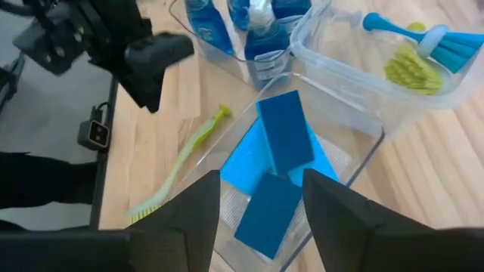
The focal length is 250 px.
[request] If you were moving the blue-handled brush seen at <451, 46> instead, would you move it right or left, as the camera sees it, to put it dead centre?
[reply] left
[request] A sideways reach starts at the blue sponge seen at <276, 196> and ends at the blue-handled brush seen at <451, 46>. Which image direction is that, right or left?
[reply] right
[request] A laser rangefinder at the camera fires one pulse that strikes both the blue-handled brush seen at <451, 46> and the blue sponge seen at <276, 196>. Does the reflection off the blue-handled brush seen at <451, 46> come back earlier?
[reply] yes
[request] Moving at the same steady speed straight from the camera, which could the gripper reach last, the blue-handled brush seen at <451, 46> or the blue sponge seen at <276, 196>?
[reply] the blue sponge
